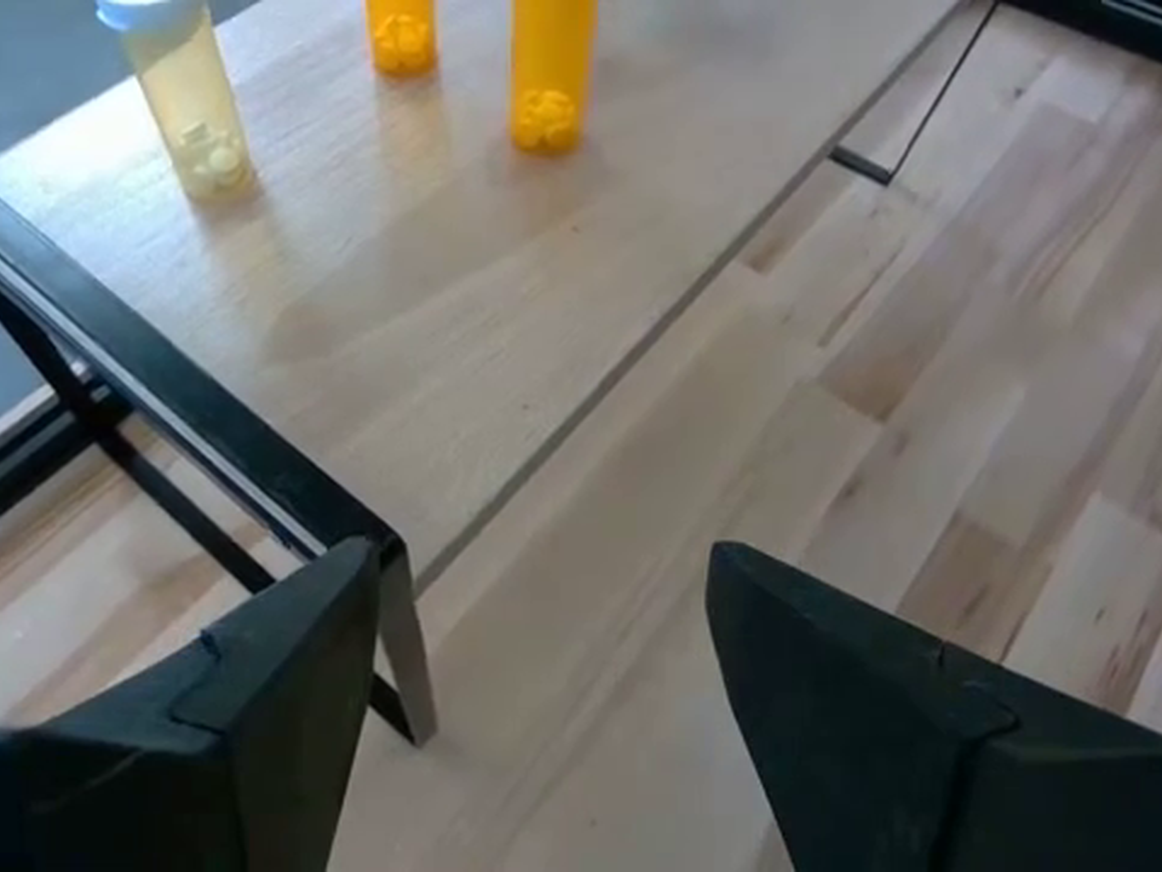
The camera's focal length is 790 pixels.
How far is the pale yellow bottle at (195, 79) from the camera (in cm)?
20.4
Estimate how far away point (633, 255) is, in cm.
22.0
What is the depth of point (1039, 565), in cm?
33.0
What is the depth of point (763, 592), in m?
0.090
